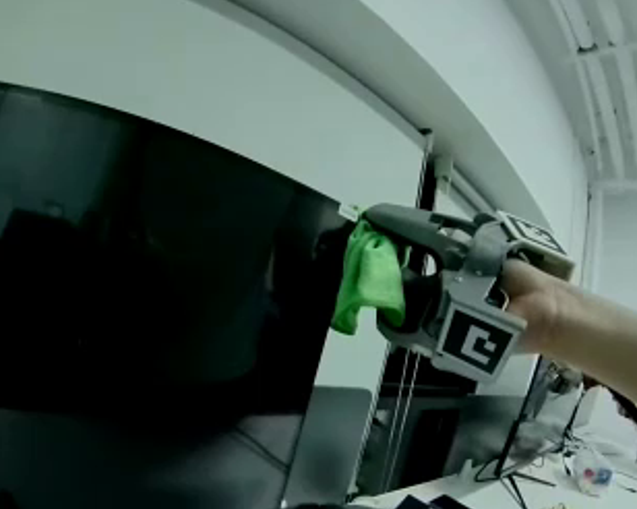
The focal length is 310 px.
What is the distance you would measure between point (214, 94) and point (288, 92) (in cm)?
17.2

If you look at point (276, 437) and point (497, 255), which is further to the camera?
point (276, 437)

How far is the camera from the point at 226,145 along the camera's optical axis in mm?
608

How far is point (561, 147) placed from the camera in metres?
1.600

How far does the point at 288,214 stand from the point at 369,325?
59.4cm

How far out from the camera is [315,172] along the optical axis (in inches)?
28.59

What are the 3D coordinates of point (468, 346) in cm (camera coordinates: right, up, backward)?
(11.3, -6.4, -21.3)

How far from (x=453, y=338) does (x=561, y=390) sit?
828mm

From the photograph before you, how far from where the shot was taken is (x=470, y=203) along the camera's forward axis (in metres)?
1.233

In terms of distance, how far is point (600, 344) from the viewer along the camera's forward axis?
0.183 meters

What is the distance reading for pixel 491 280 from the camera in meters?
0.222

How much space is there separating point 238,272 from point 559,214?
183.7 cm

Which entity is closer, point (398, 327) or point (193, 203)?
point (193, 203)

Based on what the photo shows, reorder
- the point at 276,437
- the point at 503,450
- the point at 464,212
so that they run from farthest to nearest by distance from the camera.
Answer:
1. the point at 464,212
2. the point at 503,450
3. the point at 276,437

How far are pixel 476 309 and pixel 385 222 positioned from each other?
5.00 inches

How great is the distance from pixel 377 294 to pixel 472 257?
8.1 cm

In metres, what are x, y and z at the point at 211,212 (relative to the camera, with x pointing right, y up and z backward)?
(-0.077, 0.033, -0.229)

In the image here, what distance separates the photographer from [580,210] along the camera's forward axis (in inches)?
75.66

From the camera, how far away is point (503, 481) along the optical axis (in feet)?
2.267

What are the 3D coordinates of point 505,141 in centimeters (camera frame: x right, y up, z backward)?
(62.5, 41.7, -101.4)

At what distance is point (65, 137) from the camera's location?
0.568 feet

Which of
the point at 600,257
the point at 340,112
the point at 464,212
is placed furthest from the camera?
the point at 600,257

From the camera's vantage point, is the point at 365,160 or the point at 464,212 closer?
the point at 365,160
